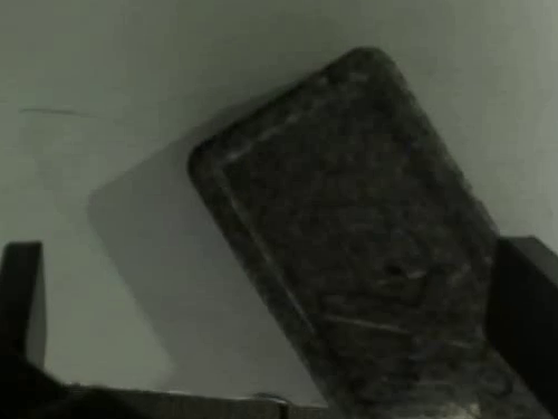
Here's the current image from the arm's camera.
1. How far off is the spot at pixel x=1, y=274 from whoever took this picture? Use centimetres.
13.1
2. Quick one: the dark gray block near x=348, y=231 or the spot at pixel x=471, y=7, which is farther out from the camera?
spot at pixel x=471, y=7
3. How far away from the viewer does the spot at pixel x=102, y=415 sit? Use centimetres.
9.2
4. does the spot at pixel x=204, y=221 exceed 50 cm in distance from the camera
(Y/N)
N.
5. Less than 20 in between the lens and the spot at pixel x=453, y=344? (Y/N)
Y.
